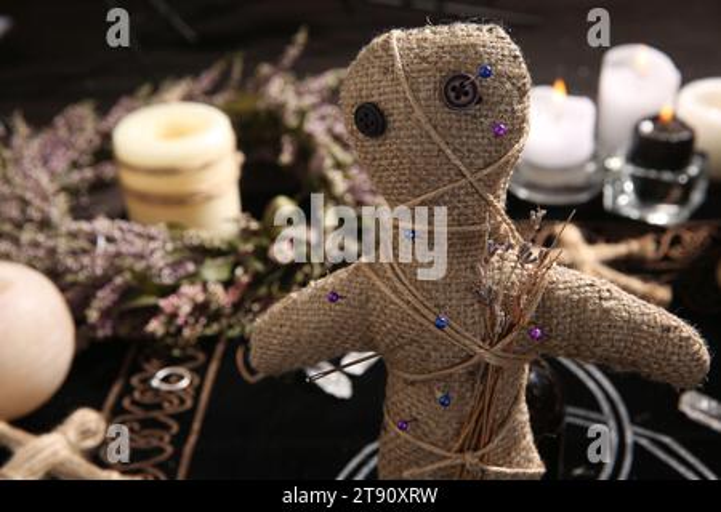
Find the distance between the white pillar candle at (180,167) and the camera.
Approximately 0.72 m.
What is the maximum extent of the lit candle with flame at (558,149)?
Approximately 0.06 m.
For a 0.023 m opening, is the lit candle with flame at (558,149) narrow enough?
No.
